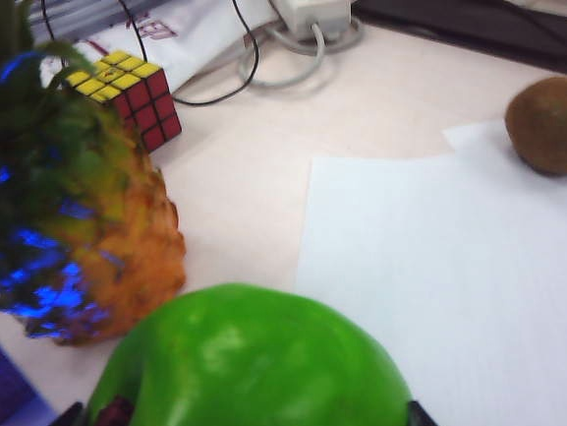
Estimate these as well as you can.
Is the list [the kiwi, the spiky green crown] already sorted by image x from largest to smallest, with x growing rightward? yes
A helper must lay a rope straight from the camera to one object. Which requires the shortest rope, the spiky green crown or the kiwi? the spiky green crown
Would a coin placed midway between the pineapple and the kiwi be on the right of the kiwi in the photo? no
With only the camera's flash lighting them and equally reflective surfaces, which should I tell someone will look brighter, the kiwi or the pineapple? the pineapple
Measured horizontally, which side edge of the photo is a shorter distance from the pineapple: left or right? left
Which sideways error, left or right from the camera's view, does the spiky green crown have when the gripper is the reference? left
